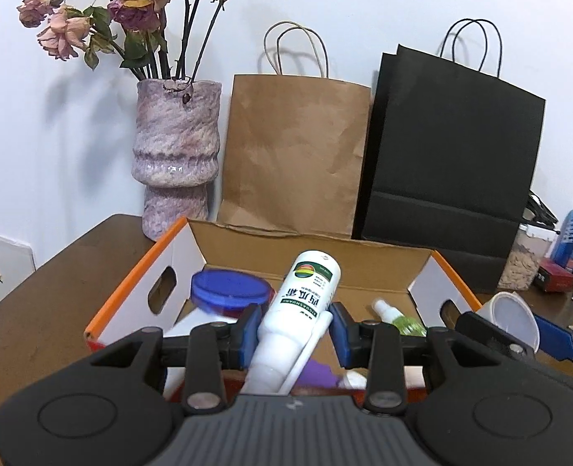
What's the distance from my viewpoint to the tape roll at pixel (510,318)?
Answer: About 14.5cm.
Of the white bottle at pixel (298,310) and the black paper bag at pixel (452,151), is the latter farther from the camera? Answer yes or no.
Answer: Yes.
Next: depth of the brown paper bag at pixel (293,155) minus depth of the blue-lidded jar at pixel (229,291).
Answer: About 18.8cm.
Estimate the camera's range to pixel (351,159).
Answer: About 41.6cm.
